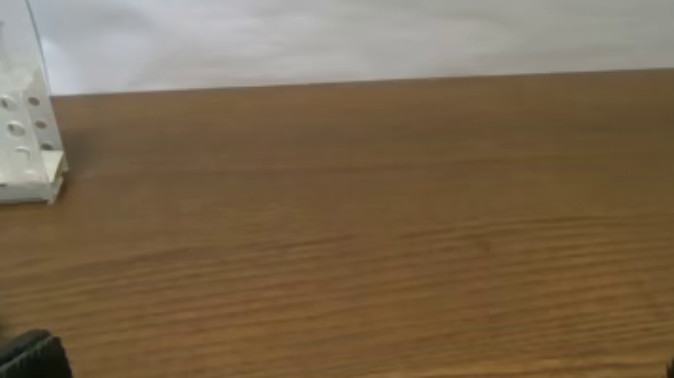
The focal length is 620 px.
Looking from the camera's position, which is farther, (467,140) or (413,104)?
(413,104)

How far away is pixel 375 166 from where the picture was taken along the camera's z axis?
498 millimetres

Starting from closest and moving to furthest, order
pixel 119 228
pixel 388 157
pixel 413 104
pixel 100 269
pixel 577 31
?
pixel 100 269 < pixel 119 228 < pixel 388 157 < pixel 413 104 < pixel 577 31

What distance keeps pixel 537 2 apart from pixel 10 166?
50.3 centimetres

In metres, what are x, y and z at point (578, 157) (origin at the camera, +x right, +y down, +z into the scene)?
(0.203, -0.027, 0.507)

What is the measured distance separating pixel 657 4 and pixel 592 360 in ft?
1.56

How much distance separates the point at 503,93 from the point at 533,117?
58 millimetres

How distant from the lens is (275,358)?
0.33 metres

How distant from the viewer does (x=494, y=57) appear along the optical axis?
651 mm

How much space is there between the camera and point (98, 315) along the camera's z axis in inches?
14.14

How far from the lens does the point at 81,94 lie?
620 mm

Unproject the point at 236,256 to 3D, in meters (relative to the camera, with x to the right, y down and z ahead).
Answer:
(-0.065, 0.044, 0.405)

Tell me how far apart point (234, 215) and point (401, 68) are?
0.941ft

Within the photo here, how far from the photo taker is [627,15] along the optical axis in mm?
641

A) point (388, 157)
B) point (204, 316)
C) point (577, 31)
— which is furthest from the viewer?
point (577, 31)

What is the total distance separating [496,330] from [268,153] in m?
0.25

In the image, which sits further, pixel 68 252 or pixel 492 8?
pixel 492 8

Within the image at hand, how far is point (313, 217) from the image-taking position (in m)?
0.44

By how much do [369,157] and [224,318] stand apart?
205 millimetres

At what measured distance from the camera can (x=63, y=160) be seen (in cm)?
47.8

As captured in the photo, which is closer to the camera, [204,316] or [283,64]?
[204,316]

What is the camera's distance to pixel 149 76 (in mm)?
620

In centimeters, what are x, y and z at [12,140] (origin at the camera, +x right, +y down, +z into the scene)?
(-22.2, -3.4, 43.2)
